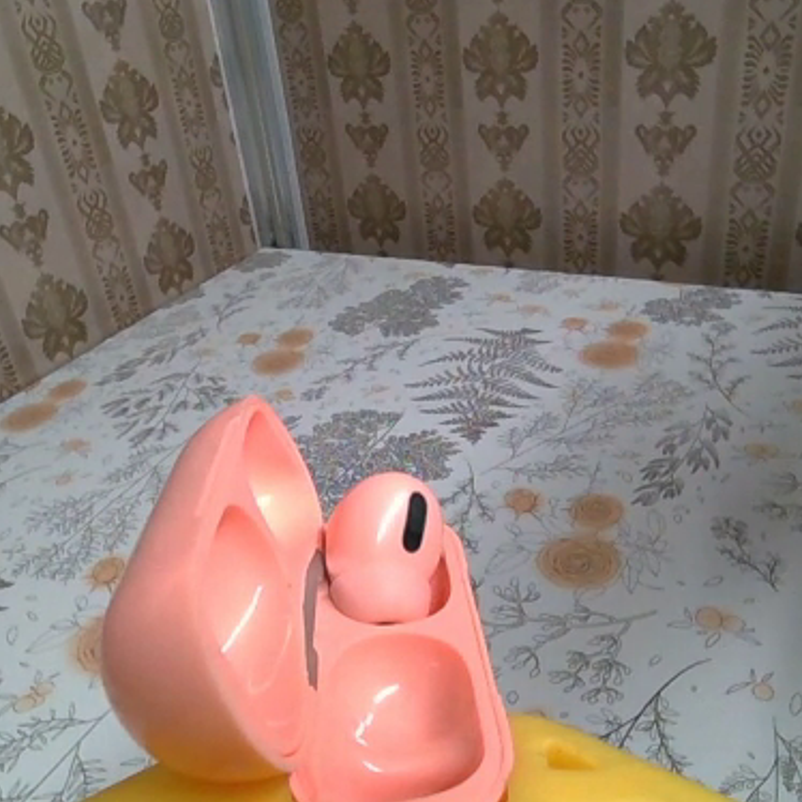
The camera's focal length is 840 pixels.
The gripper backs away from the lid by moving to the right.
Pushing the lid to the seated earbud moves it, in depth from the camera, farther
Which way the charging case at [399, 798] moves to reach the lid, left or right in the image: left.
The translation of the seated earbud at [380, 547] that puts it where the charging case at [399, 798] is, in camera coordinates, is 2 mm to the right, 22 mm down and 21 mm back.
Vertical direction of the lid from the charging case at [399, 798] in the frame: up
